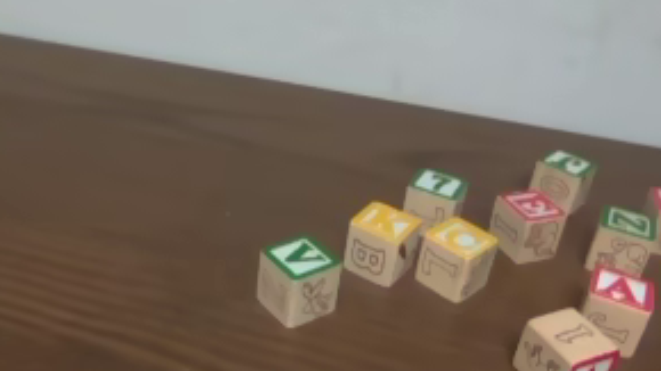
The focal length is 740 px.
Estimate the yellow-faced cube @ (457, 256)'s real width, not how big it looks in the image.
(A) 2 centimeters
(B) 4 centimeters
(B)
